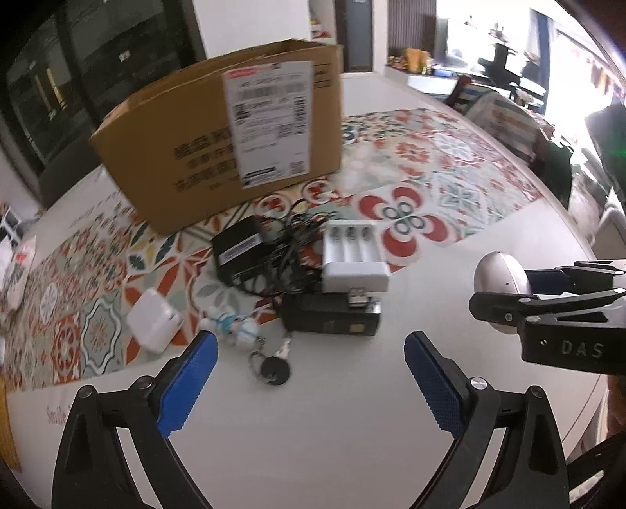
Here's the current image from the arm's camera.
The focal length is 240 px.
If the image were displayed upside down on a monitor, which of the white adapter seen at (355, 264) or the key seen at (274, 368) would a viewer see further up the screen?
the key
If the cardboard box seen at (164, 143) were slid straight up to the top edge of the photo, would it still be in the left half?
yes
